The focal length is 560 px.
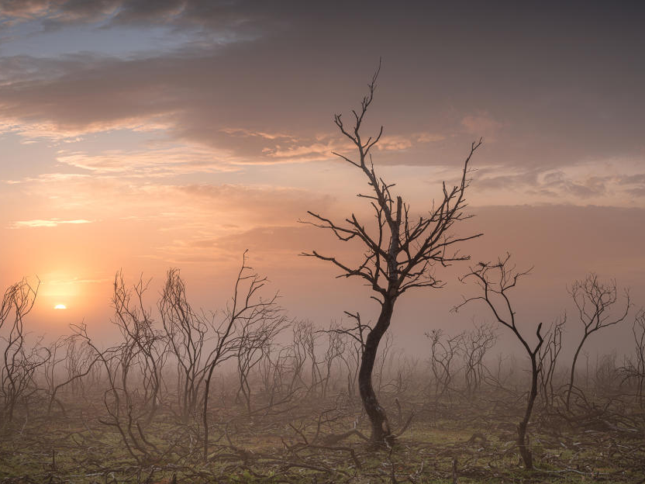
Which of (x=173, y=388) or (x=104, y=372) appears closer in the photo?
(x=173, y=388)

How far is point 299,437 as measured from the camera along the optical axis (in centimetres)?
1703

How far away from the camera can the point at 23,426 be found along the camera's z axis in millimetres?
17804

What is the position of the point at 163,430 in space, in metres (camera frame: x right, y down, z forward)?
(-5.20, 6.18, 18.51)

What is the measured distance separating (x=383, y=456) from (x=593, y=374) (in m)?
48.5

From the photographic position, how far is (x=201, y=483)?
10522mm

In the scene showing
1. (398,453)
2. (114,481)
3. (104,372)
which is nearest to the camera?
(114,481)

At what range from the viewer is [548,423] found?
17.3 metres

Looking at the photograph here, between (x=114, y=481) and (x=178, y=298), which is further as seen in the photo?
(x=178, y=298)

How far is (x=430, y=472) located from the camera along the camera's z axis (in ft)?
36.5

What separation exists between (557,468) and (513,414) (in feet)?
33.3

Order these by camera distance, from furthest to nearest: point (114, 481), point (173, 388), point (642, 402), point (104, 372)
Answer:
point (104, 372)
point (173, 388)
point (642, 402)
point (114, 481)

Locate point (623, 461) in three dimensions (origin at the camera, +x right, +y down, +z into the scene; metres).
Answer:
(6.72, 4.91, 12.01)

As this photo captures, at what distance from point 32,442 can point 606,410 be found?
17794mm

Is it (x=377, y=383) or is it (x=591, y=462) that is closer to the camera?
(x=591, y=462)

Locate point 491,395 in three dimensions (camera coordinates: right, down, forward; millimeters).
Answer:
(9044, 8218, 29280)

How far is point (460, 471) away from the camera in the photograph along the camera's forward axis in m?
11.2

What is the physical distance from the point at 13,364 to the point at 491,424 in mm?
15766

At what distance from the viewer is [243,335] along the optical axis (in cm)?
1451

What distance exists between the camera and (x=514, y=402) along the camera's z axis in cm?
2415

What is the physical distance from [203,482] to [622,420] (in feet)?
44.4

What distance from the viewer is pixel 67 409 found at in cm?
2353

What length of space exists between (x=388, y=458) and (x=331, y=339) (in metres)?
16.1
